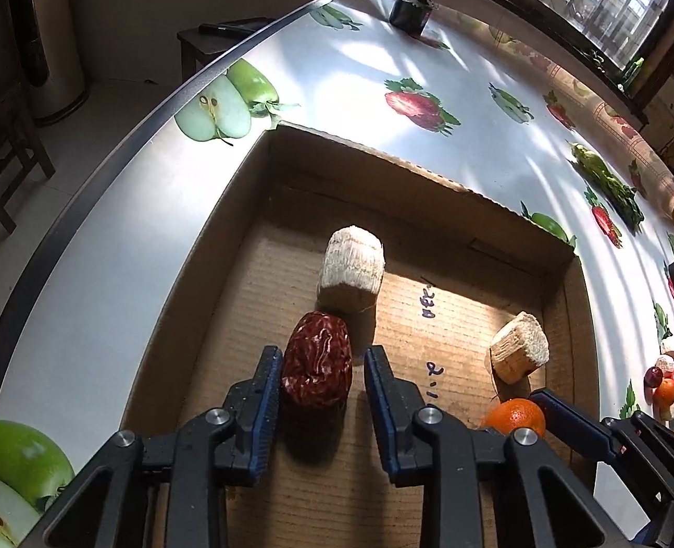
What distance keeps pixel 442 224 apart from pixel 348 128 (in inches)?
4.06

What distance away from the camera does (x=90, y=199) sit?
0.127 metres

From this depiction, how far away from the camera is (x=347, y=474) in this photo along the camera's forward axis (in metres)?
0.112

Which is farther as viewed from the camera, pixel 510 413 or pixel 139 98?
pixel 139 98

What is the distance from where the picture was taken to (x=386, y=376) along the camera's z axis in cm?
10.0

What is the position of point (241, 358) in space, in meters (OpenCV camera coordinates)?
(-0.039, 0.035, 0.126)

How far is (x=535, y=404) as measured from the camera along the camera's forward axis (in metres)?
0.123

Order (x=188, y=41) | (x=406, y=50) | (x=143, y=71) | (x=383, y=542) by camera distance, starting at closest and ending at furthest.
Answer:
(x=383, y=542), (x=406, y=50), (x=188, y=41), (x=143, y=71)

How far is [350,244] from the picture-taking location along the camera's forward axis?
0.437ft

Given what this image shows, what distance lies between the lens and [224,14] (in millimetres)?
895

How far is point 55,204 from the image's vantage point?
0.842m

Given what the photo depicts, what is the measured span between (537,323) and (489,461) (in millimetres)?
116

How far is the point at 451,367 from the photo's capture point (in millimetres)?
146

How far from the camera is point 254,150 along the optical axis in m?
0.133

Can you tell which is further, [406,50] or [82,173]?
[82,173]

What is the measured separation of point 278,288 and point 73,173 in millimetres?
1350

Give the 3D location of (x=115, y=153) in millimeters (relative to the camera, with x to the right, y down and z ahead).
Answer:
(-133, -73, 149)

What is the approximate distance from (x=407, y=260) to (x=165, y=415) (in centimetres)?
13.5

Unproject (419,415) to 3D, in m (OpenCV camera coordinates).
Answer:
(0.022, 0.038, 0.078)

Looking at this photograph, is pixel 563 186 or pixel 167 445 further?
pixel 563 186

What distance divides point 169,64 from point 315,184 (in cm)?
153.8

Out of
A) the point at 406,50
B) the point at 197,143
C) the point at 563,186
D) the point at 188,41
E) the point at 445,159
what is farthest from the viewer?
the point at 188,41

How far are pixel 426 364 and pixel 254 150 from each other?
0.126 metres
